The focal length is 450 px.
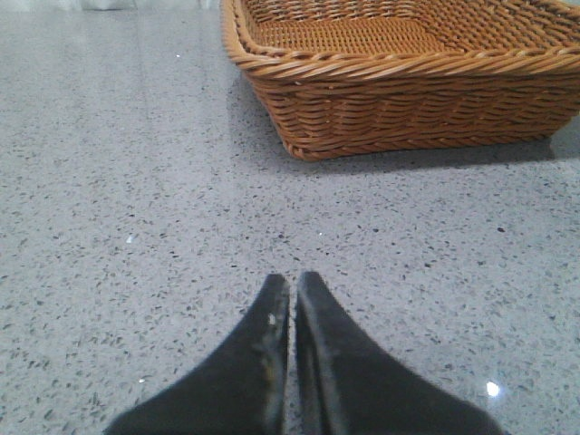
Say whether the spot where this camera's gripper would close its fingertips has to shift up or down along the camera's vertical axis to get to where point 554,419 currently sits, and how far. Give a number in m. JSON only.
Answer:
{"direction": "down", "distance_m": 0.035}

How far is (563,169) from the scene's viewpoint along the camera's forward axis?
257mm

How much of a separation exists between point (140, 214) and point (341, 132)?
11.2cm

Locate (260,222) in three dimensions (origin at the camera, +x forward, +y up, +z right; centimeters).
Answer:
(21.6, -1.1, -1.5)

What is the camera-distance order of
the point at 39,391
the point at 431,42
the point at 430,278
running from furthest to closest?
the point at 431,42, the point at 430,278, the point at 39,391

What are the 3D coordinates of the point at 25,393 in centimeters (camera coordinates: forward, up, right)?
(14.4, -6.2, -8.5)

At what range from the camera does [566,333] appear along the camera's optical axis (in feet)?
0.54

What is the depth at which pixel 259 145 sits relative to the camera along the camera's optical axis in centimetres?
27.9

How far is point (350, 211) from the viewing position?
0.22m

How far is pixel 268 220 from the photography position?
21.8 centimetres

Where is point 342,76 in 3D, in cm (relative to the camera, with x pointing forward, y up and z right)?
(20.4, 5.6, 2.3)

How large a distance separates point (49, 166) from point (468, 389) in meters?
0.24

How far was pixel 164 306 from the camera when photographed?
173 millimetres

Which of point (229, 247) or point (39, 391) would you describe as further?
point (229, 247)

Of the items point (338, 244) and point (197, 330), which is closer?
point (197, 330)

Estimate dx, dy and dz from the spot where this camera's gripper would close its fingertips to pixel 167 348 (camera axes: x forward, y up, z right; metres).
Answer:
(0.042, -0.019, -0.043)

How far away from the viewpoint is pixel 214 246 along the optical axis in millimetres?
202

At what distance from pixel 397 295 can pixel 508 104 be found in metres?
0.13

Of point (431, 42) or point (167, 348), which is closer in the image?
point (167, 348)

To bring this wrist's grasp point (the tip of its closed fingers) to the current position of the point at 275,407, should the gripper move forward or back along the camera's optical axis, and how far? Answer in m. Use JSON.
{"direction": "back", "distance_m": 0.061}

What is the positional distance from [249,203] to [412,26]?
339mm

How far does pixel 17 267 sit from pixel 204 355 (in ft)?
0.31

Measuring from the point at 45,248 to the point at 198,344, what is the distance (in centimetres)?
9.1

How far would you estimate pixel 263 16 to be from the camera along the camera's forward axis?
18.57 inches

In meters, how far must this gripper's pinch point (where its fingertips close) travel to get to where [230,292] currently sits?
0.07

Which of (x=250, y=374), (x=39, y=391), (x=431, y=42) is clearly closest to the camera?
(x=250, y=374)

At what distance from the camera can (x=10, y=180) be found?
0.24 metres
